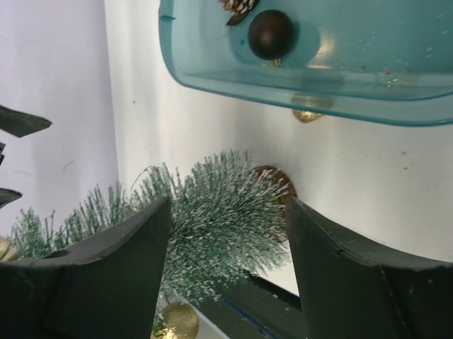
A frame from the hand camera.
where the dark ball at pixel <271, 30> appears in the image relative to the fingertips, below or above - above
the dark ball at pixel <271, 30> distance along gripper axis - 19 centimetres
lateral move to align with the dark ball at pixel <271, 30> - 4 centimetres to the right
